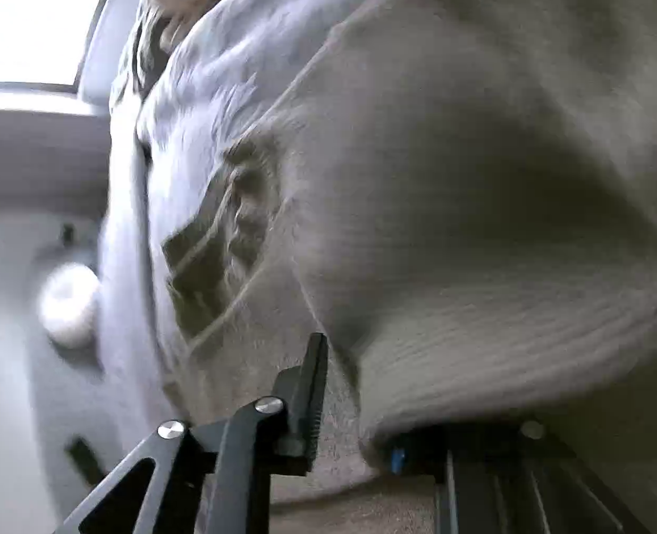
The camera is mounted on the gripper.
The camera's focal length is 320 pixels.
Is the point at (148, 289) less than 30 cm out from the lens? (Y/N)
N
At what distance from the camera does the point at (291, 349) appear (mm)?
153 mm
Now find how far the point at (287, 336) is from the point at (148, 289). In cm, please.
36.6 cm
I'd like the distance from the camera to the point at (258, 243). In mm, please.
174 mm
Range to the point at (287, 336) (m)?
0.155 m
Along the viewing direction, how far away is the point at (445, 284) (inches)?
3.4 in
